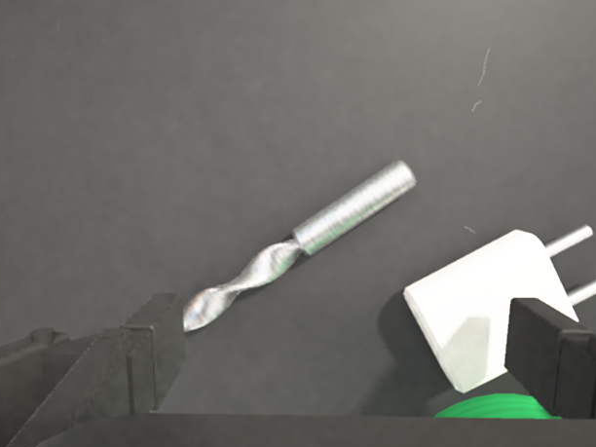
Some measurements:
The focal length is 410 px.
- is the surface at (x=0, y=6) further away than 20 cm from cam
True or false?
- False.
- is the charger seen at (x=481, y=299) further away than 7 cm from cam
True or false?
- True.
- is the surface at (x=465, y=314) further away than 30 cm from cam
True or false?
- False.
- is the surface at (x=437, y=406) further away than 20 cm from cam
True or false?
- False.
